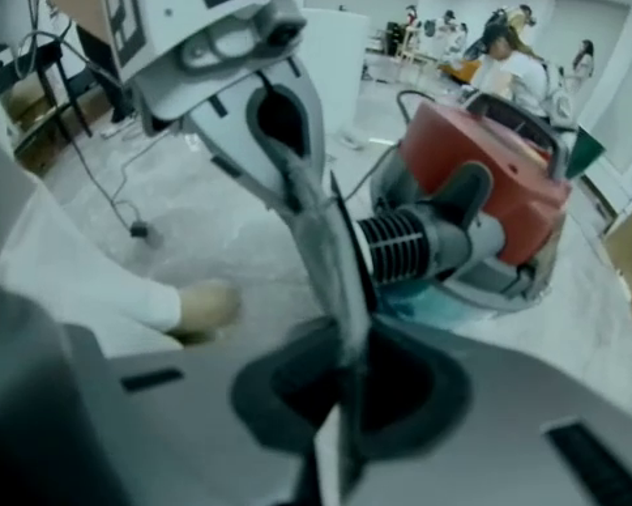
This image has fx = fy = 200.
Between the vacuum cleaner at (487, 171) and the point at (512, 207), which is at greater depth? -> The point at (512, 207).
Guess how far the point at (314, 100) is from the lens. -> 4.7 inches.
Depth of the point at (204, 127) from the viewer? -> 3.4 inches.
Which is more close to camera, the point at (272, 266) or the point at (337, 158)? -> The point at (272, 266).
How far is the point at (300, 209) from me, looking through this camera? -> 5.5 inches.
